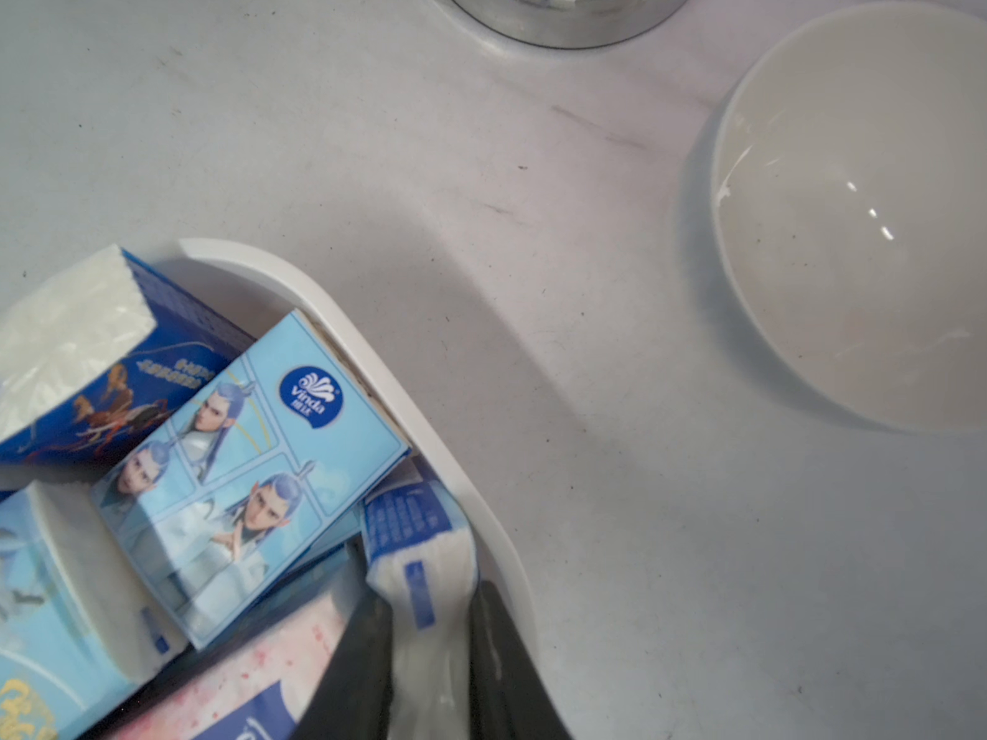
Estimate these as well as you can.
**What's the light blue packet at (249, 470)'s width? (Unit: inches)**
I'd say 2.0 inches.

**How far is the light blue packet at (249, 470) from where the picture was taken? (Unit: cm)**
It's roughly 11.2 centimetres from the lens.

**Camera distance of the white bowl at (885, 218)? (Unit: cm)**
About 18.5 centimetres from the camera.

